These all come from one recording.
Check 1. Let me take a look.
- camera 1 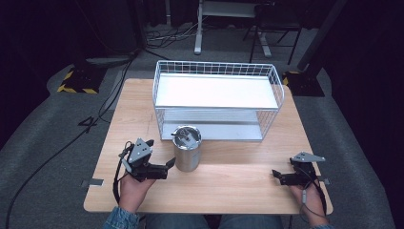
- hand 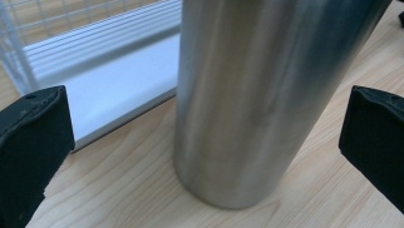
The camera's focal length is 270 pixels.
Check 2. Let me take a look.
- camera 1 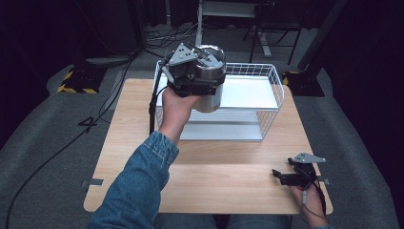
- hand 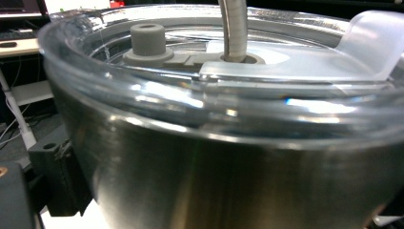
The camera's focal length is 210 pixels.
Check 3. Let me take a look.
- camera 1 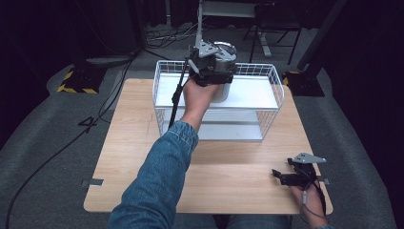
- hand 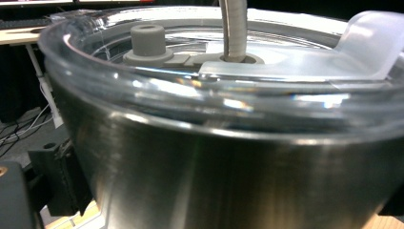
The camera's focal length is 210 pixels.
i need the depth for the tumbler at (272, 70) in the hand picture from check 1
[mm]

Roughly 114 mm

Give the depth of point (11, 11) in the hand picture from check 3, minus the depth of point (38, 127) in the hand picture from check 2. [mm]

-438 mm

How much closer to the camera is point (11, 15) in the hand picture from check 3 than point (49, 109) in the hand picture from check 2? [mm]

562 mm

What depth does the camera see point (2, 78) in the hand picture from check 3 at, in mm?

Roughly 1526 mm

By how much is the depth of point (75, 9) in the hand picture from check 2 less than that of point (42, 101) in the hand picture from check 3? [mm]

287 mm

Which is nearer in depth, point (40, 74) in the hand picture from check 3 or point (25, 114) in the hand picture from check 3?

Point (40, 74) in the hand picture from check 3

